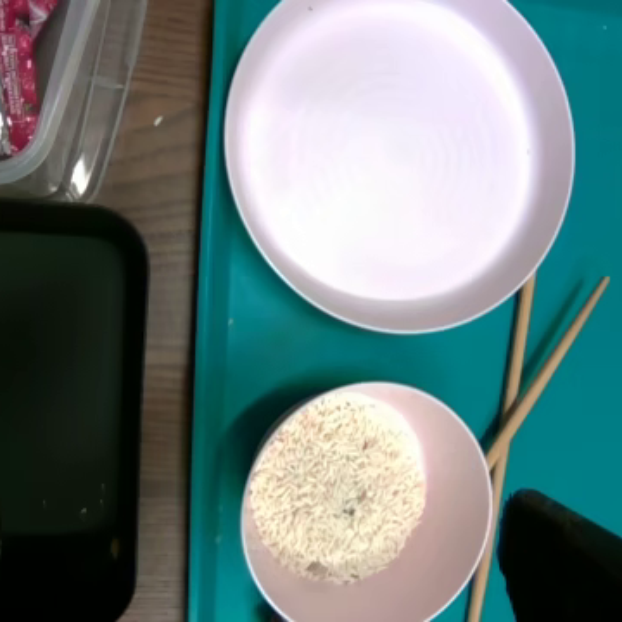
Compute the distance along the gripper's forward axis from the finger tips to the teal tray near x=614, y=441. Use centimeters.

19.2

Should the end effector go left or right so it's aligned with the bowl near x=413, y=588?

right

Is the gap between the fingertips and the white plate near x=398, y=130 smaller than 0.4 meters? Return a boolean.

true

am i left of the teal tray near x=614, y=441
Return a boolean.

true

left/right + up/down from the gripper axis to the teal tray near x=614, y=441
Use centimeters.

21.5 right / 14.2 down

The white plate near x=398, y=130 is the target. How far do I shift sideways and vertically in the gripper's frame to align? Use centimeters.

7.7 right / 2.8 up

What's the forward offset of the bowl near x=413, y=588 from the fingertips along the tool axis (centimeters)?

11.4

